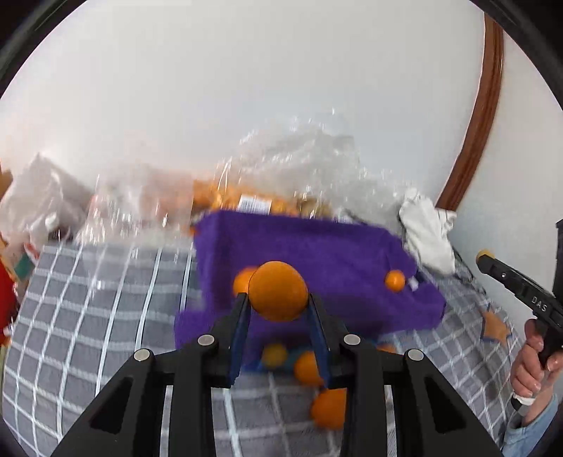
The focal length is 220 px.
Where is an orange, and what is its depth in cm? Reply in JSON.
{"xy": [278, 294], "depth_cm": 10.5}
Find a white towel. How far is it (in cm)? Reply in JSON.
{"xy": [427, 224], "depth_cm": 39.4}
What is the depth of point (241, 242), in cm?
31.4
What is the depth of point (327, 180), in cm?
43.5
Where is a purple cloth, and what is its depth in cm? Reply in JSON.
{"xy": [343, 262], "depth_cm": 33.5}
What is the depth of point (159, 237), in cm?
26.4
